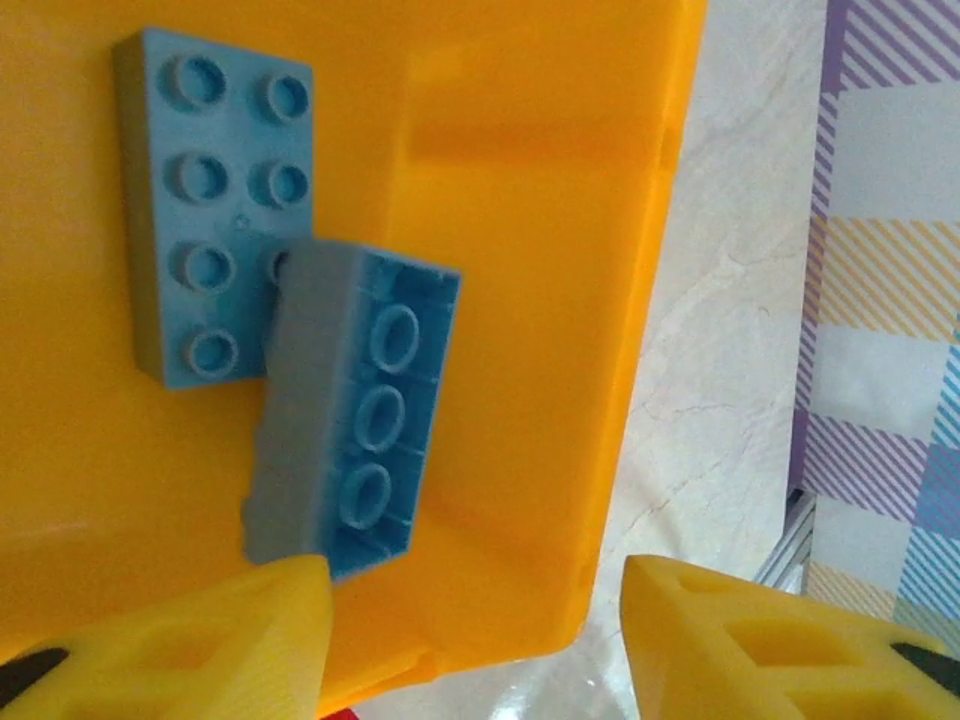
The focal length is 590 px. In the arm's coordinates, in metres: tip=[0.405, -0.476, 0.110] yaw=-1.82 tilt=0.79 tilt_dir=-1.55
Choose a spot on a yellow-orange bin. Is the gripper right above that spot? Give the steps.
Yellow-orange bin: pixel (495, 180)
Going straight down, the gripper lands at: (350, 506)
Gap right in the picture ~ 0.047 m
Gap up in the picture ~ 0.063 m
Picture right, in the arm's axes = (cos(yaw), sin(yaw)) = (cos(-1.82), sin(-1.82)) = (-0.247, -0.969)
Picture up, in the arm's axes = (-sin(yaw), cos(yaw)) = (0.969, -0.247)
Move = gap right * picture right + gap up * picture up = 0.047 * (-0.247, -0.969) + 0.063 * (0.969, -0.247) = (0.049, -0.061) m
Goal = tip + move = (0.405, -0.476) + (0.049, -0.061) = (0.454, -0.537) m
Length of the move = sqrt(0.049**2 + (-0.061)**2) = 0.078 m
Lined up (within 0.02 m)? 0.078 >= 0.02, so no
